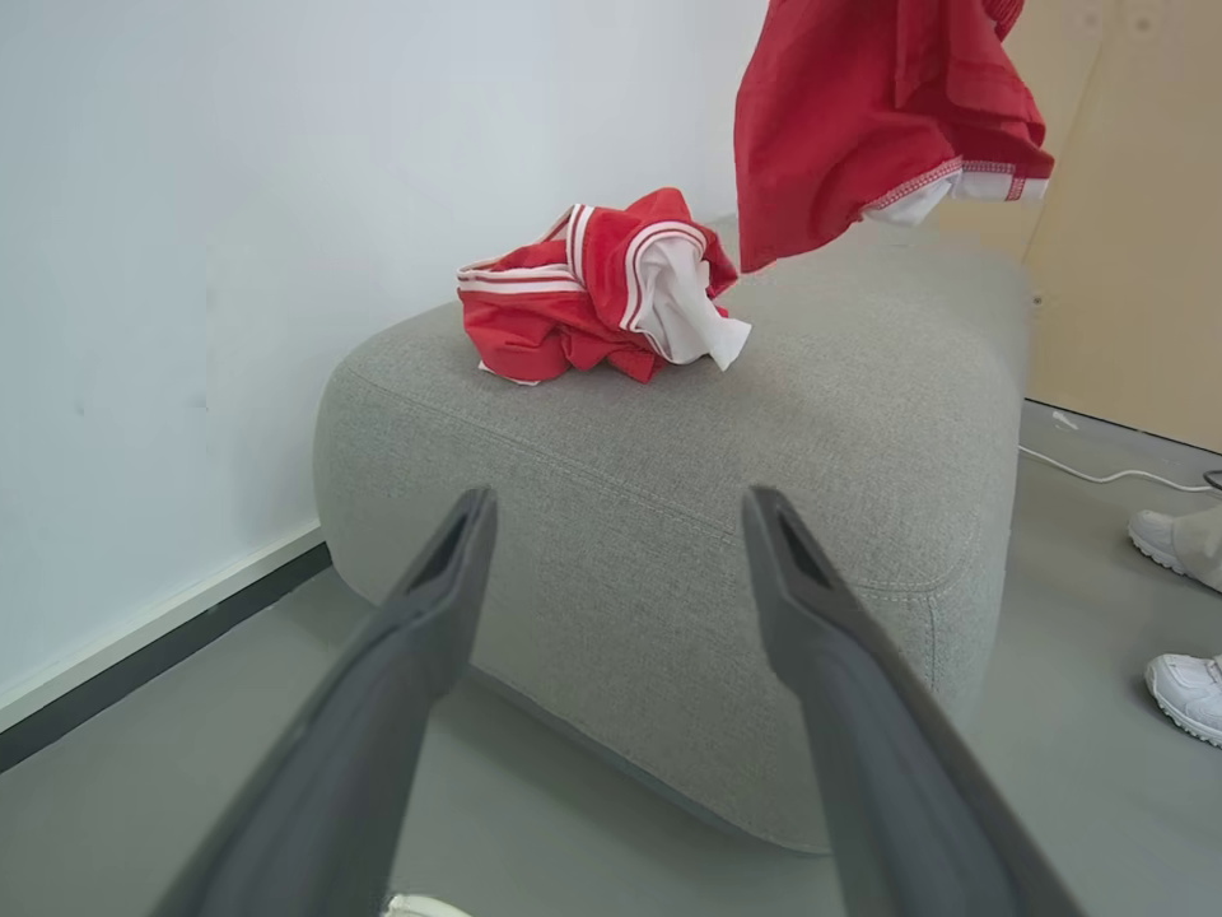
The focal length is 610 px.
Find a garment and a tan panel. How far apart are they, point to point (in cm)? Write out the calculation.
Garment: pixel (867, 115), depth ≈ 30.3 cm
Tan panel: pixel (1212, 217), depth ≈ 107.8 cm
Offset in the image plane ≈ 103.0 cm
Depth offset = 107.8 − 30.3 = 77.5 cm
Straight-line distance = √(offset in the image plane² + depth offset²) = √(103.0² + 77.5²) = 128.9 cm
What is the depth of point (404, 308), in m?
0.72
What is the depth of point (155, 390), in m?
0.51
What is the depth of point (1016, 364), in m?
0.68
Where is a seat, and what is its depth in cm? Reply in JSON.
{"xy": [691, 510], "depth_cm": 39.3}
